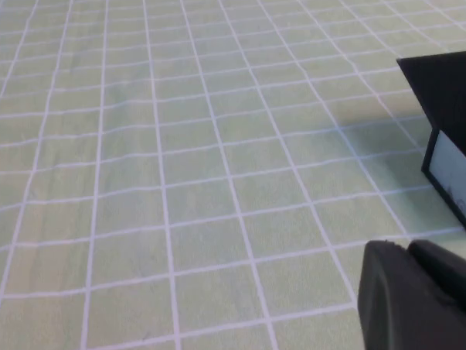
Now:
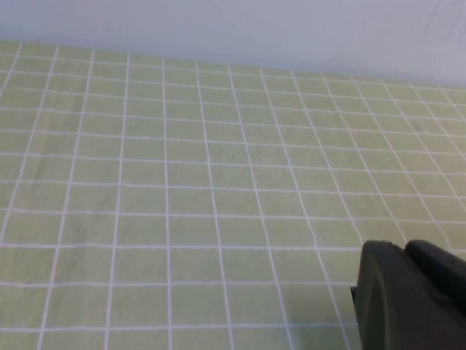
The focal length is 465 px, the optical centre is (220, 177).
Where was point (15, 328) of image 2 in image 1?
[72, 164]
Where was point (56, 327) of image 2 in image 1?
[110, 158]
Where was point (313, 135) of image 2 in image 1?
[336, 1]
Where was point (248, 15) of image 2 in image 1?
out of view
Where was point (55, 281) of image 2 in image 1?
[103, 130]
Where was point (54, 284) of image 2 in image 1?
[103, 131]
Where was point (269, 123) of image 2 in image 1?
[289, 0]
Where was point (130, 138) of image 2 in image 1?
[155, 31]
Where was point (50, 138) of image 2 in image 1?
[79, 42]
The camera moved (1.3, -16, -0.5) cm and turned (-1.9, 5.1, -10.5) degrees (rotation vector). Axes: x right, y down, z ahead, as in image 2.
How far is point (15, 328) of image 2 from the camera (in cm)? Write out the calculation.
Match in image 1: (72, 164)
Lens distortion: small
Without the rotation = (72, 164) rotated by (1.9, -5.1, 10.5) degrees = (31, 116)
Parallax in y = 116 - 328 = -212 px
Pixels from centre = 116 - 177 = -61 px
Depth = (focal length × move down - pixels from centre × move ahead) / parallax = (465 × (-16) - (-61) × (-0.5)) / (-212) = (-7440 - 30.5) / (-212) = -7470.5 / (-212) = 35.2 cm
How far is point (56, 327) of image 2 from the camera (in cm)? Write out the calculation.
Match in image 1: (110, 158)
Lens distortion: small
Without the rotation = (110, 158) rotated by (1.9, -5.1, 10.5) degrees = (72, 118)
Parallax in y = 118 - 327 = -209 px
Pixels from centre = 118 - 177 = -59 px
Depth = (focal length × move down - pixels from centre × move ahead) / parallax = (465 × (-16) - (-59) × (-0.5)) / (-209) = (-7440 - 29.5) / (-209) = -7469.5 / (-209) = 35.7 cm
